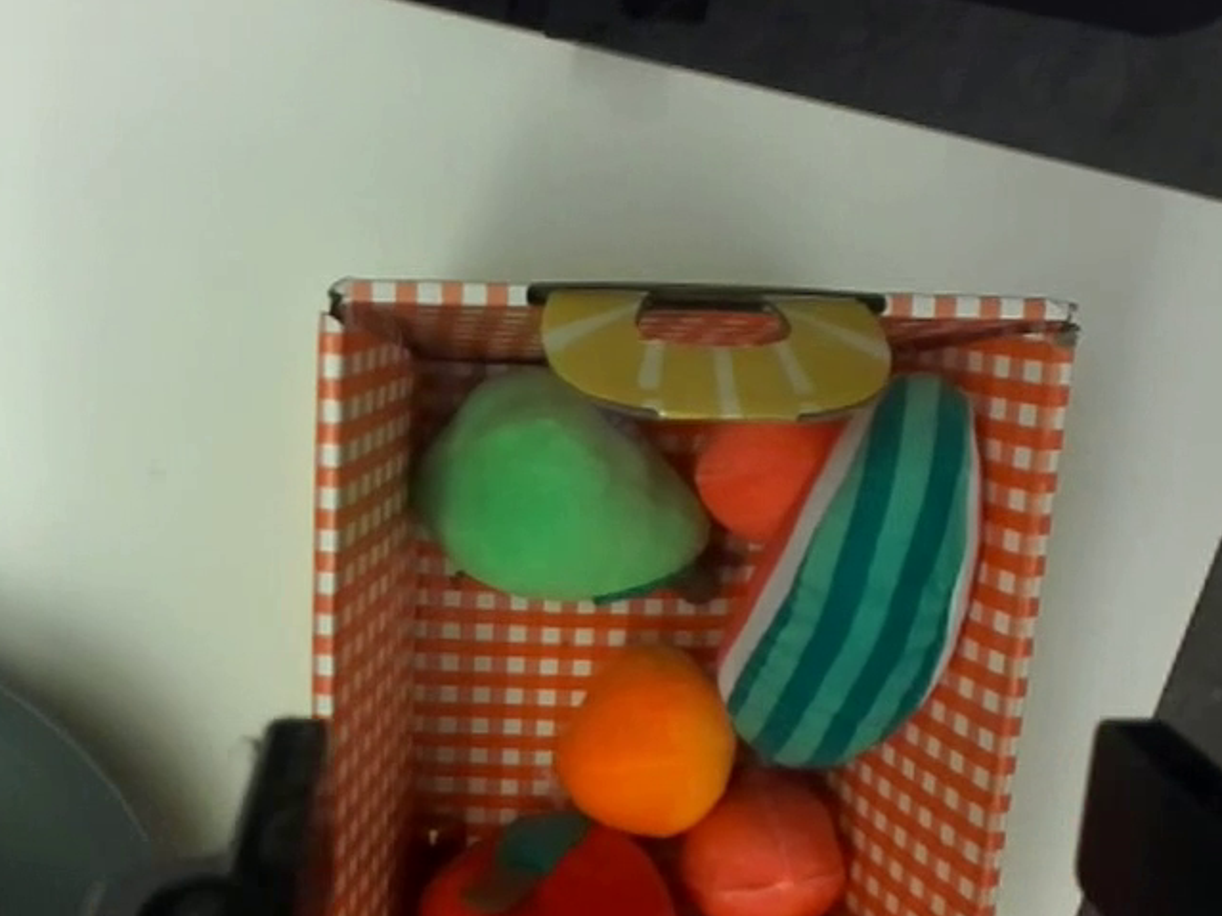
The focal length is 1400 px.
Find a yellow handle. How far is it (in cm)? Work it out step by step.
Pixel: (714, 387)
Endpoints: (546, 351), (890, 362)
Apparent span = √((890 - 546)² + (362 - 351)²) = 344 px
True span ≈ 7.8 cm
Depth = focal length · true span / apparent span = 1400 · 7.8 / 344 = 31.7 cm
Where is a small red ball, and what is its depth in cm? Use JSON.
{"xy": [762, 473], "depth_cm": 38.6}
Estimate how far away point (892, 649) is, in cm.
35.8
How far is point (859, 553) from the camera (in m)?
0.349
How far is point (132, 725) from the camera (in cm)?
46.7
